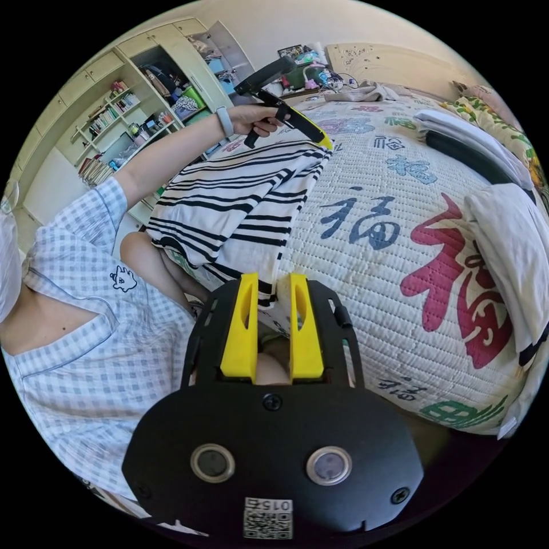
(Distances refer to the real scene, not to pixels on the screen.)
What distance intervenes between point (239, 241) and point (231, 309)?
151 mm

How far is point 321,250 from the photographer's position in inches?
6.50

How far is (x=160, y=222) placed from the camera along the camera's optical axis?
37.0 centimetres

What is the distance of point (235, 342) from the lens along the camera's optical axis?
0.230 ft

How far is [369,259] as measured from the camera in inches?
5.53

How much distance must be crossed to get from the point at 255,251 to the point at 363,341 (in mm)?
159

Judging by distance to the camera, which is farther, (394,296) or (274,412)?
(394,296)

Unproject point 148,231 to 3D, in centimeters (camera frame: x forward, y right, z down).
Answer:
(40.9, -39.5, -14.6)

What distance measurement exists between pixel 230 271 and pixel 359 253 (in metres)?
0.17

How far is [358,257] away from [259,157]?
310 mm

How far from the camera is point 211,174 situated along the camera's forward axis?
1.134ft

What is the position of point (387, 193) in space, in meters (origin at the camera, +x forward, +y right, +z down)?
(0.159, 0.146, -0.108)

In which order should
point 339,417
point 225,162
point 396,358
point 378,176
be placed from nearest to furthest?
point 339,417
point 396,358
point 378,176
point 225,162

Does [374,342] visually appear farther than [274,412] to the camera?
Yes

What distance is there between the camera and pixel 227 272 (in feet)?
0.76

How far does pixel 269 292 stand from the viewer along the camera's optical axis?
0.599ft

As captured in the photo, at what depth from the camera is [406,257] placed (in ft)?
0.40

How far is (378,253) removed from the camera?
13.8cm

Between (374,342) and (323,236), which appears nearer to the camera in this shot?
(374,342)

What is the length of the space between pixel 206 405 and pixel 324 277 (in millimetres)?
145

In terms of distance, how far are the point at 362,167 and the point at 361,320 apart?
22.7 centimetres

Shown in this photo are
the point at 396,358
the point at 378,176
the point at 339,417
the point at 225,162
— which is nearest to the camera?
the point at 339,417

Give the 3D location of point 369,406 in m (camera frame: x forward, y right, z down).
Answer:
(0.040, 0.034, 0.045)
